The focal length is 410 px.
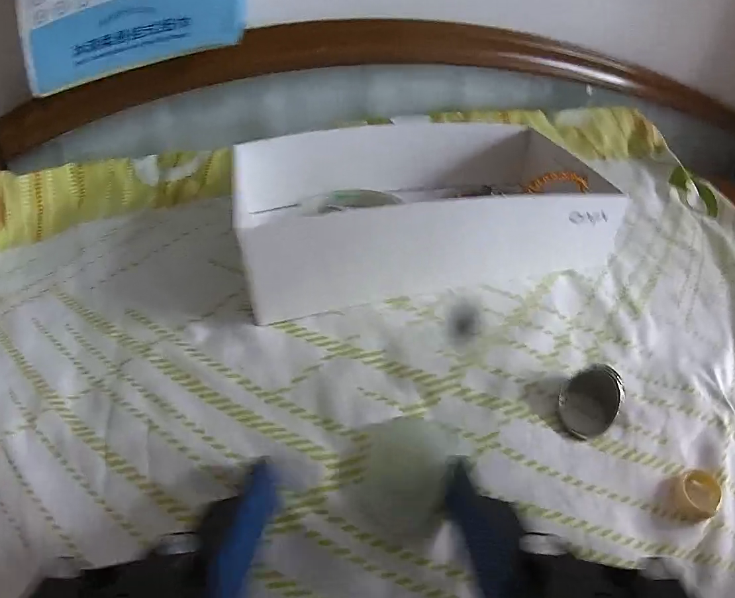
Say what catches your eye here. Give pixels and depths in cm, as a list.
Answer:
- pale green stone (399, 483): 11.7 cm
- cloth (96, 390): 13.9 cm

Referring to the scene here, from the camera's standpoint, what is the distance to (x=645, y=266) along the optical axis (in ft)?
0.683

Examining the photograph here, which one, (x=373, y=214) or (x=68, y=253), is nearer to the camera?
(x=373, y=214)

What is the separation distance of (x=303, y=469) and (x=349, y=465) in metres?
0.015

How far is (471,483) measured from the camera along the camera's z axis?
0.314 feet

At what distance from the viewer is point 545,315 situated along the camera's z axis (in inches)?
6.77

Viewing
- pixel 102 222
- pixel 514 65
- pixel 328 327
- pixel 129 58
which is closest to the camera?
pixel 328 327

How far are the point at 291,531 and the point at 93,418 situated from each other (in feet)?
0.303

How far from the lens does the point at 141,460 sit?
11.9cm

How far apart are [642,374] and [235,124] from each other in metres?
0.332

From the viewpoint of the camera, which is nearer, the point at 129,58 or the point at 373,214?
the point at 373,214

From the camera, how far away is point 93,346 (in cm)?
15.6

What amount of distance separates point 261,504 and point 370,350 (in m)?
0.079

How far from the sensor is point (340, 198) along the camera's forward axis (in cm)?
22.8

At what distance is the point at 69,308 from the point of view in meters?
0.175

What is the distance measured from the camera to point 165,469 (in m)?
0.117

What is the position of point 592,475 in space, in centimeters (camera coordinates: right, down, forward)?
(7.9, 5.8, 11.6)

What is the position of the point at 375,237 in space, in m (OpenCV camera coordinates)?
(0.003, -0.023, 0.154)
